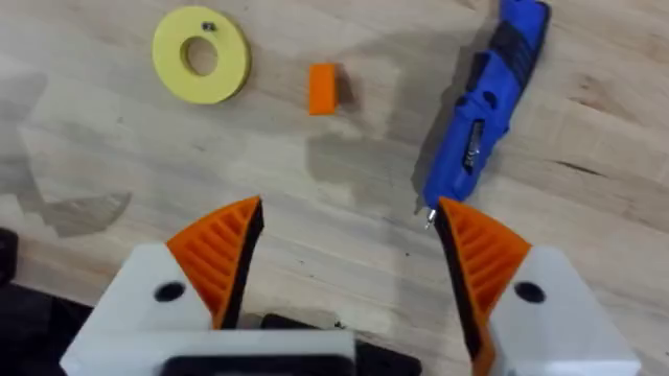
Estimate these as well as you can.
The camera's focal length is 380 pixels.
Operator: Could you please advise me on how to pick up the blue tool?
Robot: Please grip it gently around its blue body and keep clear of the metal tip.
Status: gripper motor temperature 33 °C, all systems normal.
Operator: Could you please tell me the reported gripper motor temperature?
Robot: 33 °C.
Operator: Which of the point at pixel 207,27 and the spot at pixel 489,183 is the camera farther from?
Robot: spot at pixel 489,183
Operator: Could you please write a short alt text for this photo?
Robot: A gripper with orange ribbed fingers above a wooden surface holding a yellow ring, a small orange block and a blue tool.
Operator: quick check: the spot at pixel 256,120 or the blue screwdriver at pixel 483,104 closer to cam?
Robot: blue screwdriver at pixel 483,104
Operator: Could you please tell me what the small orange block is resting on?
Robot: The light wooden surface.
